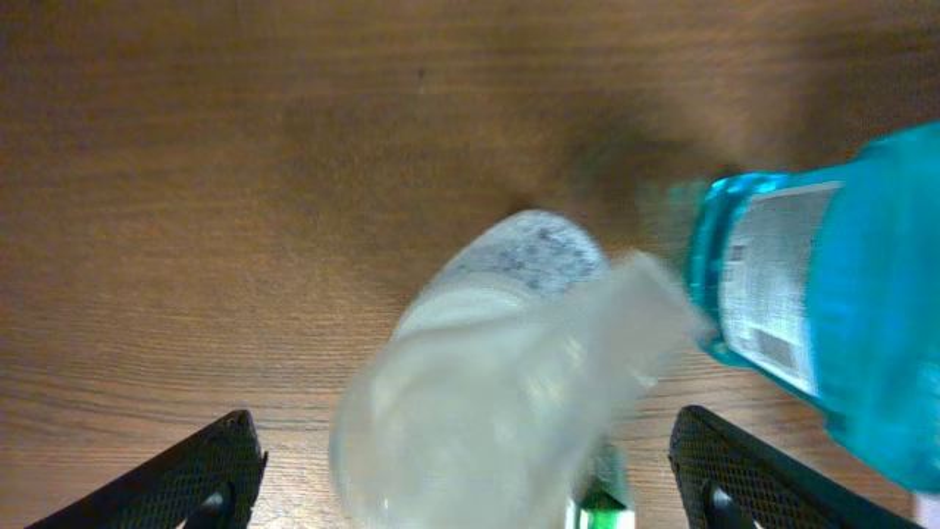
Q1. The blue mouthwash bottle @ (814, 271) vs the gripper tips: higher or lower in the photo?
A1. higher

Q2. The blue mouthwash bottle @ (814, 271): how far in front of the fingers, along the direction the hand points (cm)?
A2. 3.6

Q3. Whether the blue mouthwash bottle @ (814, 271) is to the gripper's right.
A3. yep

